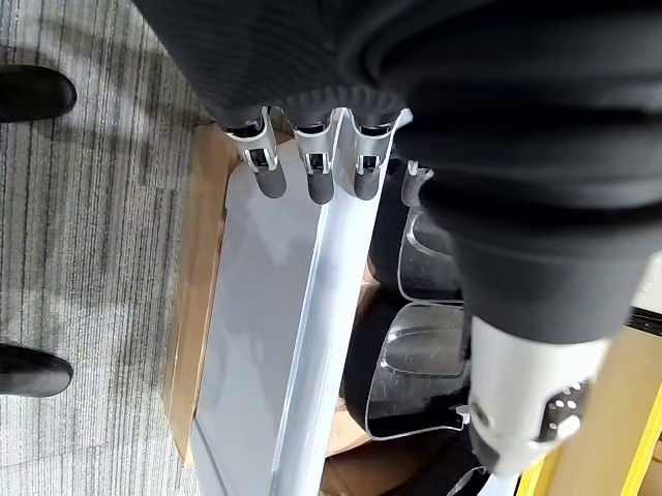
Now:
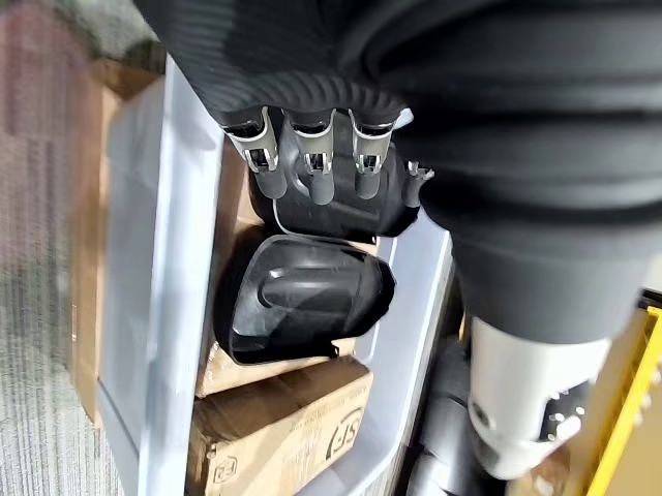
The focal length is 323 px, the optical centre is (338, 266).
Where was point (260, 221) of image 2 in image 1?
[375, 283]
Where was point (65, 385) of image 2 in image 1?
[159, 414]
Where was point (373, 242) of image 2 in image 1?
hidden
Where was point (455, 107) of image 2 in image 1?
on the gripper
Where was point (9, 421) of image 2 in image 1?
[108, 445]
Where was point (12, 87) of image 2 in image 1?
[147, 142]
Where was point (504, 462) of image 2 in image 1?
on the gripper
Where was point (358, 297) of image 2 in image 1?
[463, 358]
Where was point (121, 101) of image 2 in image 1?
hidden
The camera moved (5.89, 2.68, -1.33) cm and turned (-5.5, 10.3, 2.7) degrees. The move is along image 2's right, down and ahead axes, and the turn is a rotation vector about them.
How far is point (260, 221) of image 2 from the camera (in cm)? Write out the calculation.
Match in image 1: (375, 283)
Lens distortion: small
Corrected for the turn = (375, 283) rotated by (5.5, -10.3, -2.7) degrees = (317, 252)
Disparity in x = 317 - 260 = 57 px
Pixels from centre = 317 - 338 = -21 px
Depth = (focal length · move right - pixels from centre · move ahead) / disparity = (323 · 5.89 - (-21) · (-1.33)) / 57 = (1902.47 - 27.93) / 57 = 1874.54 / 57 = 32.9 cm
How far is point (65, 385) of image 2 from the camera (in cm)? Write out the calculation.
Match in image 1: (159, 414)
Lens distortion: small
Corrected for the turn = (159, 414) rotated by (5.5, -10.3, -2.7) degrees = (91, 404)
Disparity in x = 91 - 65 = 26 px
Pixels from centre = 91 - 338 = -247 px
Depth = (focal length · move right - pixels from centre · move ahead) / disparity = (323 · 5.89 - (-247) · (-1.33)) / 26 = (1902.47 - 328.51) / 26 = 1573.96 / 26 = 60.5 cm
